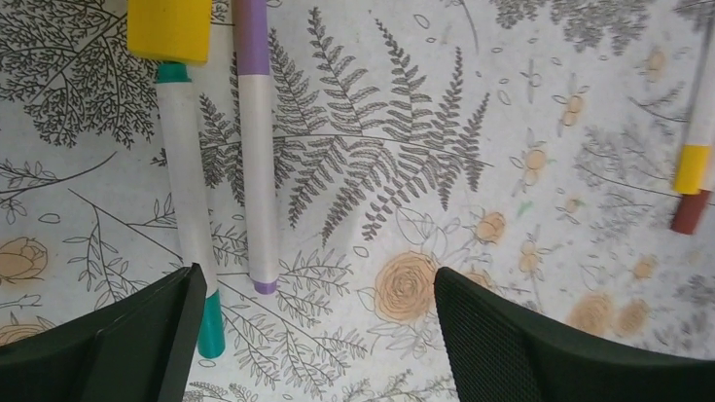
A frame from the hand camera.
Is a left pan the correct fix for the teal marker seen at column 176, row 90 being off-centre? yes
Poking the teal marker seen at column 176, row 90 so it moves toward the image's vertical centre line: right or left side? left
